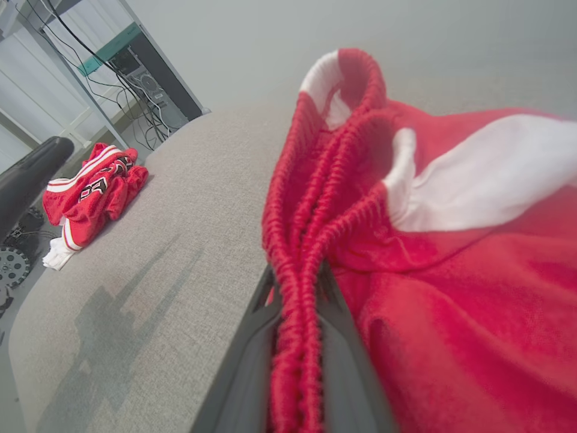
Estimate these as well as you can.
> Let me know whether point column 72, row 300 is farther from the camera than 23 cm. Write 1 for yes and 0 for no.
1
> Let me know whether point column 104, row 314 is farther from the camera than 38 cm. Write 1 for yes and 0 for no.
0
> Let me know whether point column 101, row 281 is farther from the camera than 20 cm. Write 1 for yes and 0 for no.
1
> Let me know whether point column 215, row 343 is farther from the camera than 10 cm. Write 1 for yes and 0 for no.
1
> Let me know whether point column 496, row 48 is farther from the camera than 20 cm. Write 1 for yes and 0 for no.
1
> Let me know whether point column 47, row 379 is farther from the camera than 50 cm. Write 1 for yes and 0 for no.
0
